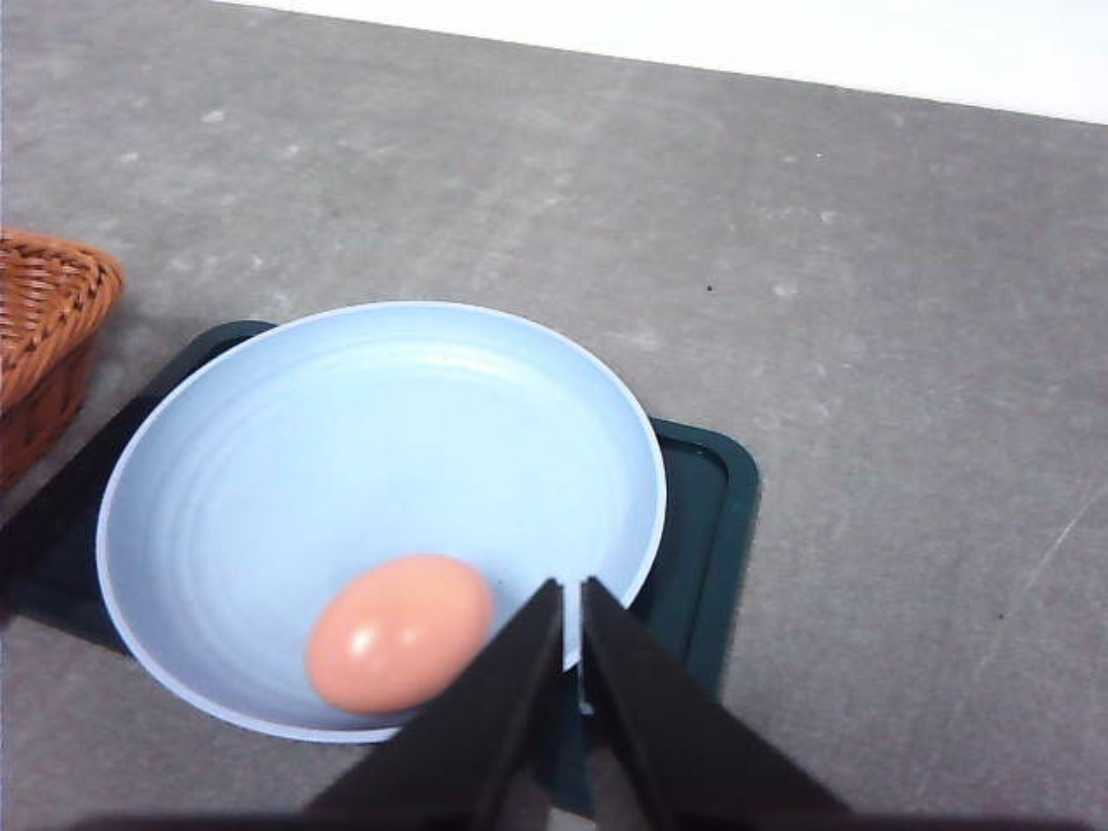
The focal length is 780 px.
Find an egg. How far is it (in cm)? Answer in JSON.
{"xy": [405, 627], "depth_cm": 23.3}
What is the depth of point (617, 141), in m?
0.550
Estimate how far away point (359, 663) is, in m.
0.225
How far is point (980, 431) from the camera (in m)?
0.357
